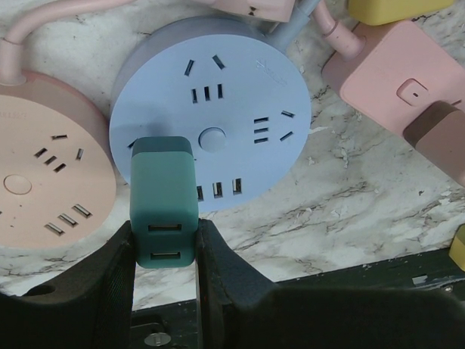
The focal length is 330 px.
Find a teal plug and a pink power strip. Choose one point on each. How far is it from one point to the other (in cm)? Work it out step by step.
Teal plug: pixel (163, 200), depth ≈ 12.3 cm
Pink power strip: pixel (401, 76), depth ≈ 16.5 cm
Offset across the image ≈ 13.3 cm
Depth offset = 16.5 - 12.3 = 4.2 cm
Straight-line distance = √(offset across the image² + depth offset²) = √(13.3² + 4.2²) = 13.9 cm
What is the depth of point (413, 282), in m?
0.37
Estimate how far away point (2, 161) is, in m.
0.17
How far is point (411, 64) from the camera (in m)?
0.16
